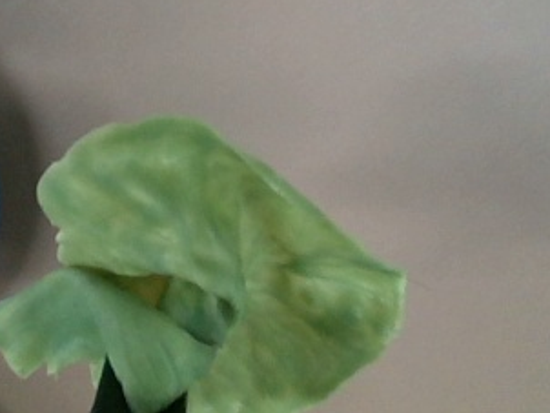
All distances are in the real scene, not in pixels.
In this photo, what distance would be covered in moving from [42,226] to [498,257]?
0.213 m

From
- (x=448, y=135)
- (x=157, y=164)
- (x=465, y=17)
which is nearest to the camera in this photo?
(x=157, y=164)

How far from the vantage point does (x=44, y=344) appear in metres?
0.149

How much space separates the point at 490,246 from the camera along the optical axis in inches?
13.34

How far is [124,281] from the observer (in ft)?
0.494

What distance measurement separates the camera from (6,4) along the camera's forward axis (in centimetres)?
29.0

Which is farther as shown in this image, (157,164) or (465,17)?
(465,17)

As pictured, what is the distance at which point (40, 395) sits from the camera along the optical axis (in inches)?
14.58

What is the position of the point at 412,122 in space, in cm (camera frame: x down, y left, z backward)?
(-3.7, -5.9, -31.5)

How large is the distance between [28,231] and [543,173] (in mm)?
238

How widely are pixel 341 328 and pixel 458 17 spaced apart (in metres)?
0.189

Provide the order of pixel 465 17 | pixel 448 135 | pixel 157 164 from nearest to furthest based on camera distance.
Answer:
pixel 157 164 → pixel 465 17 → pixel 448 135

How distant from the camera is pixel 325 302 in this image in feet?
0.495

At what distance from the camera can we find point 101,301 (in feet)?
0.481

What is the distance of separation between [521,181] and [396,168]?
0.055m

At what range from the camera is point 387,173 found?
0.324m

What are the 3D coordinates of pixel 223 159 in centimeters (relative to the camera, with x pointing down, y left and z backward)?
(-1.0, 1.1, -14.5)

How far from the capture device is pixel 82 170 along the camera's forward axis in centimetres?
14.3

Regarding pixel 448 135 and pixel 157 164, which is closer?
pixel 157 164

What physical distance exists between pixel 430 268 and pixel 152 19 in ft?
0.565

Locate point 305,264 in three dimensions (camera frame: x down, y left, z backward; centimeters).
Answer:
(1.2, -0.6, -14.9)

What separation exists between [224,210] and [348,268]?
0.093ft

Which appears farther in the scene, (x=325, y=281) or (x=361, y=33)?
(x=361, y=33)
